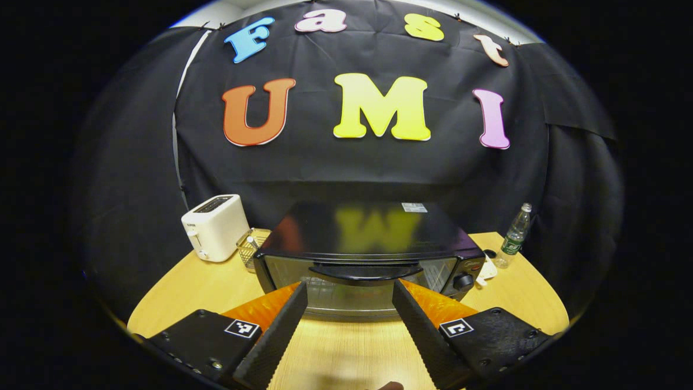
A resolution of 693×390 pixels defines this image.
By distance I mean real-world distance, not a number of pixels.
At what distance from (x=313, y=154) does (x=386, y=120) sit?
286mm

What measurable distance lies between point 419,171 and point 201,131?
88.9cm

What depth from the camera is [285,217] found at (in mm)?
327

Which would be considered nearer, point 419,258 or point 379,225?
point 419,258

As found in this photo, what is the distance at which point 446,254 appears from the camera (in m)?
0.21

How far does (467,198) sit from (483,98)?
0.47 m

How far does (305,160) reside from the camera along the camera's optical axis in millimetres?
632

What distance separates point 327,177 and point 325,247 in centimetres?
43.6

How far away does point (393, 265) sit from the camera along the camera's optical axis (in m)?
0.21

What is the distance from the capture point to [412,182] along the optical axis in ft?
2.06

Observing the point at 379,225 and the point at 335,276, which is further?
the point at 379,225

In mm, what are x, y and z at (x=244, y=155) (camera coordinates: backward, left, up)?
(-616, 381, 172)

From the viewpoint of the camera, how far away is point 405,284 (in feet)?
0.42

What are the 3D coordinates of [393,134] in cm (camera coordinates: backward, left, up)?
(-60.8, -16.0, 24.1)

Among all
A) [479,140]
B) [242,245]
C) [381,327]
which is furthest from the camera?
[479,140]

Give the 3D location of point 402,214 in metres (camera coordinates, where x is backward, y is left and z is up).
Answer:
(-0.338, -0.105, -0.041)

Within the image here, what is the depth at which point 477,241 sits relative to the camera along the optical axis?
510mm

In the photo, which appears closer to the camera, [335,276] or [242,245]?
[335,276]

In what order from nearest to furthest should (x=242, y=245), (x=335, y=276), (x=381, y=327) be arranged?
1. (x=335, y=276)
2. (x=381, y=327)
3. (x=242, y=245)

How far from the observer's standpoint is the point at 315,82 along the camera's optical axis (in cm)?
55.9

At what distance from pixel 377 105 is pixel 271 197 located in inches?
21.06

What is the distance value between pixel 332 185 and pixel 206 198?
22.64 inches

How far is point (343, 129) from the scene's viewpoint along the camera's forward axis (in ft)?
2.01
